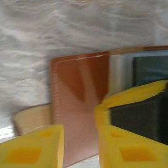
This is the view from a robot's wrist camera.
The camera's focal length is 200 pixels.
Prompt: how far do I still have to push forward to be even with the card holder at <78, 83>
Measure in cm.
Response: 8.4 cm ahead.

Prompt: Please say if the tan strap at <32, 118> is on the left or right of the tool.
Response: Left!

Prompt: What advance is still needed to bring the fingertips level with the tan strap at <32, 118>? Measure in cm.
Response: About 6.0 cm along the axis.

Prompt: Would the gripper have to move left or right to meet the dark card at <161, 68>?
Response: Right, that's it.

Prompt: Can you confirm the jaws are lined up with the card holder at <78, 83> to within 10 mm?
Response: No

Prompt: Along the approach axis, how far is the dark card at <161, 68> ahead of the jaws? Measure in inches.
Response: It's 4.3 in.

